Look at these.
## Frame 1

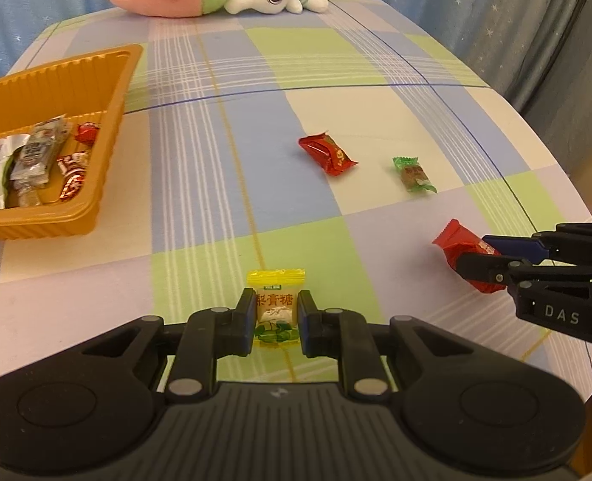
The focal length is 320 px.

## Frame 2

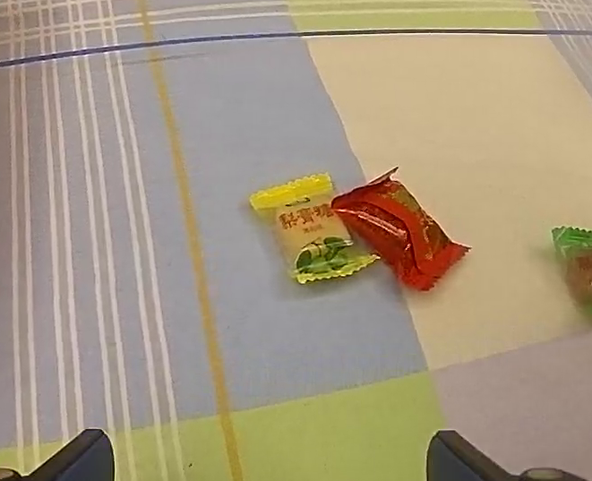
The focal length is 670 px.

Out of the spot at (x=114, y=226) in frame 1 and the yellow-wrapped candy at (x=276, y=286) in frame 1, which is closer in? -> The yellow-wrapped candy at (x=276, y=286) in frame 1
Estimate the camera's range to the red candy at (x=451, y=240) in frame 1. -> 8.2 inches
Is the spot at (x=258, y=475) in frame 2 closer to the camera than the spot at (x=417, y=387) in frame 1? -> No
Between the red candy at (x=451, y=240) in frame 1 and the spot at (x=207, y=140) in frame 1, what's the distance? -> 8.9 inches
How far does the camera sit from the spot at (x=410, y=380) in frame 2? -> 8.8 inches
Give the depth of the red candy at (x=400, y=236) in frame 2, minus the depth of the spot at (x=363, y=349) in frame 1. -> 6.2 inches
